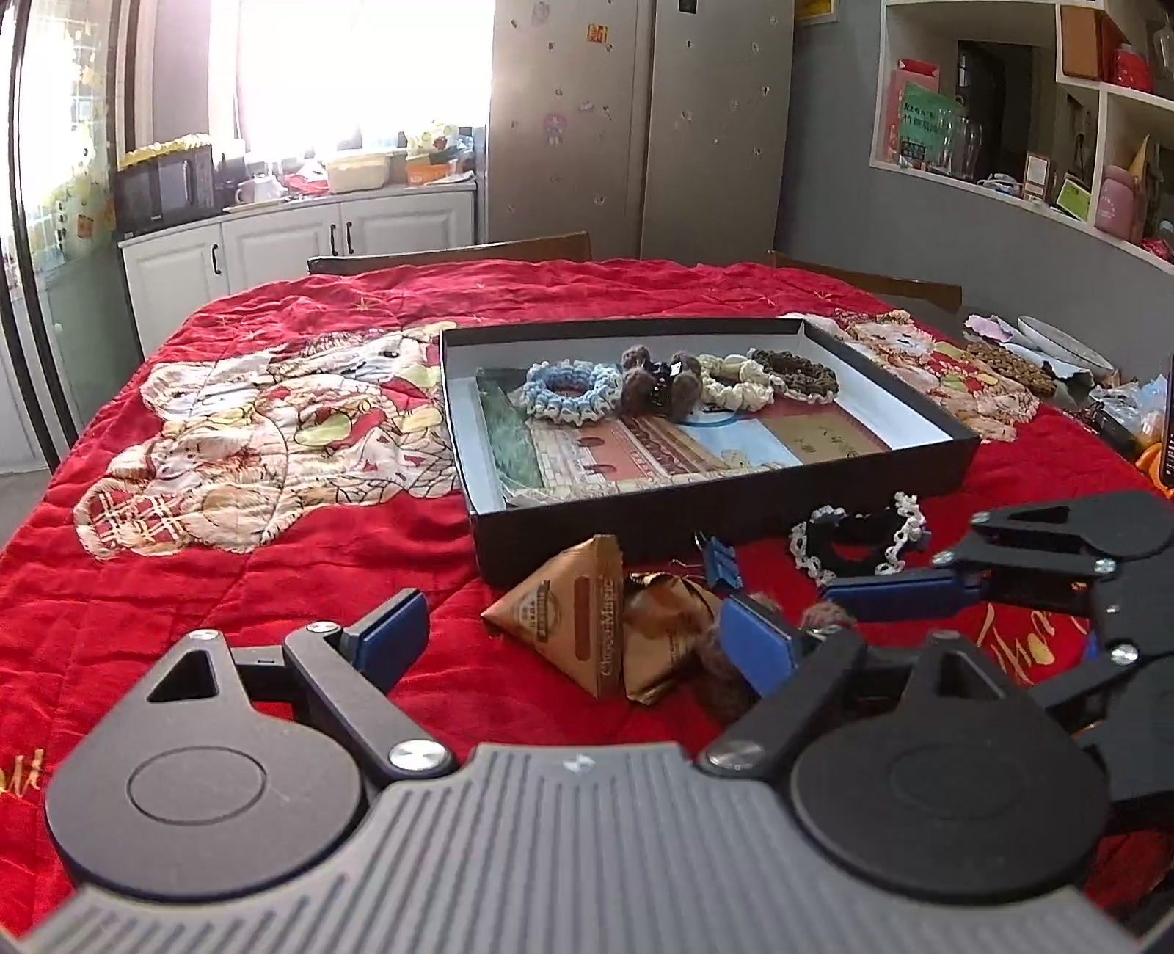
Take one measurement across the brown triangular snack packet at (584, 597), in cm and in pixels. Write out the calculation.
Real size ≈ 4.9 cm
Endpoints: (545, 657), (618, 548)
Apparent size = sqrt((618 - 545)^2 + (657 - 548)^2) = 131 px
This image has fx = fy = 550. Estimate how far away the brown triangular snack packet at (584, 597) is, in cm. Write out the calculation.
Depth = focal length * real size / apparent size = 550 * 4.9 / 131 = 20.6 cm
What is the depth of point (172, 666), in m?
0.071
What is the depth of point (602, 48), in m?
1.164
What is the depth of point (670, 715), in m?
0.179
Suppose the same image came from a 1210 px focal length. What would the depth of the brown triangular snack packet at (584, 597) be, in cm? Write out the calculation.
Depth = focal length * real size / apparent size = 1210 * 4.9 / 131 = 45.3 cm
